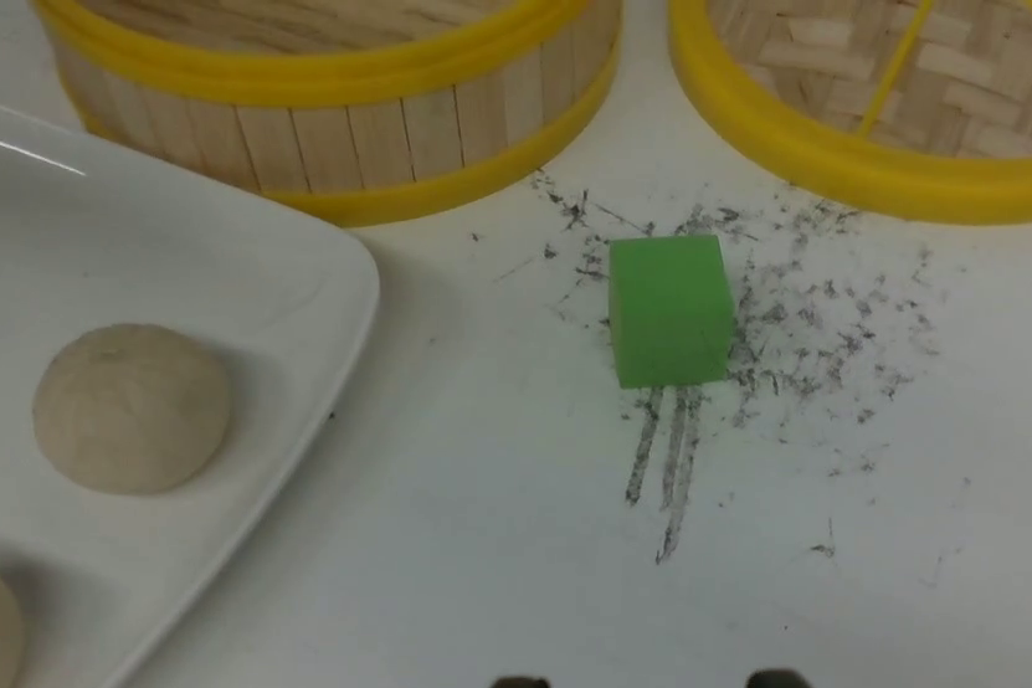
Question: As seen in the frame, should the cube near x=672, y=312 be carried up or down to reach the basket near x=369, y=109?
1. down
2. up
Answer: 2

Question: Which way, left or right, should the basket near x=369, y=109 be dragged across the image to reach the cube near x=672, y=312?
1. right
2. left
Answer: 1

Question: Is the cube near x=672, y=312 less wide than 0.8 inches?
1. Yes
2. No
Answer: 2

